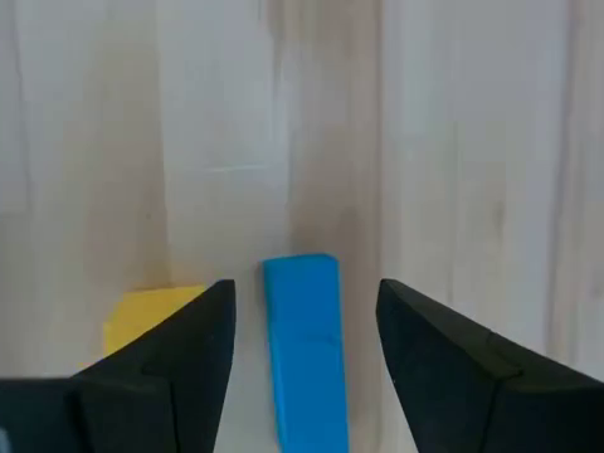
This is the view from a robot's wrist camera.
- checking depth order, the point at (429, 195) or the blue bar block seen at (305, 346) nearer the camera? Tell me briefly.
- It's the blue bar block seen at (305, 346).
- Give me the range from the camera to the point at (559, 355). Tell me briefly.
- Around 18.4 cm.
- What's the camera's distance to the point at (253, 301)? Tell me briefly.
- The depth is 15.1 cm.
